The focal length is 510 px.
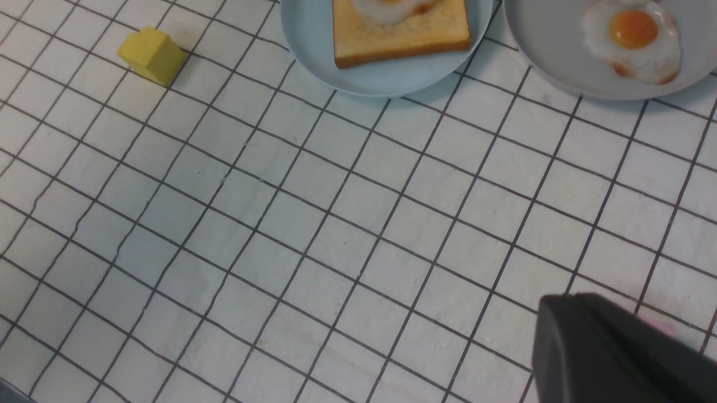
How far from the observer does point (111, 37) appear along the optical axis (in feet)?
1.642

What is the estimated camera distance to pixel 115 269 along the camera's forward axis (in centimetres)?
42.9

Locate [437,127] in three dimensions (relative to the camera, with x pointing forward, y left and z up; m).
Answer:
(0.429, -0.057, 0.070)

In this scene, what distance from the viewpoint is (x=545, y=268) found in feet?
1.258

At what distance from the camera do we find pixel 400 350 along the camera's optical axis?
14.99 inches

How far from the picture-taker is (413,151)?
0.425 m

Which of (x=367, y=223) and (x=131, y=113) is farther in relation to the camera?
(x=131, y=113)

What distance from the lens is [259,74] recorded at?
46.7 centimetres

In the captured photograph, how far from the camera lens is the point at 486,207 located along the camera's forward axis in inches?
15.88

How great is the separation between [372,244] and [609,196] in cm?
18.7

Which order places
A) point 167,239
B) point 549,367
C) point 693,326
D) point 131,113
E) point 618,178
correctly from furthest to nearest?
point 131,113, point 167,239, point 618,178, point 693,326, point 549,367

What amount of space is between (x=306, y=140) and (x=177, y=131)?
120 millimetres

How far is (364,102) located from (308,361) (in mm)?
222

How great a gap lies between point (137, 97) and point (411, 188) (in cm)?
27.2

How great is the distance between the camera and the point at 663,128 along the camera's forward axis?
404 millimetres

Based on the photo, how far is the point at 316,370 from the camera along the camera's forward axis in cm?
38.5

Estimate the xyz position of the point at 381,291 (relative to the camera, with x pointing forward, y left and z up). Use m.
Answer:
(0.395, -0.009, -0.063)

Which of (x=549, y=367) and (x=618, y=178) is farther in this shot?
(x=618, y=178)

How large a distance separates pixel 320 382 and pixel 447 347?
0.099 meters

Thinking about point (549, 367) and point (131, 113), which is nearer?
point (549, 367)

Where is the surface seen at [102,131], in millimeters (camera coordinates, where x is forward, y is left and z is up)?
(470, 246, 73)

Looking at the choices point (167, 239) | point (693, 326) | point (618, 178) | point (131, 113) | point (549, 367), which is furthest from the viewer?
point (131, 113)

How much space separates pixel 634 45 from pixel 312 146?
0.278 m
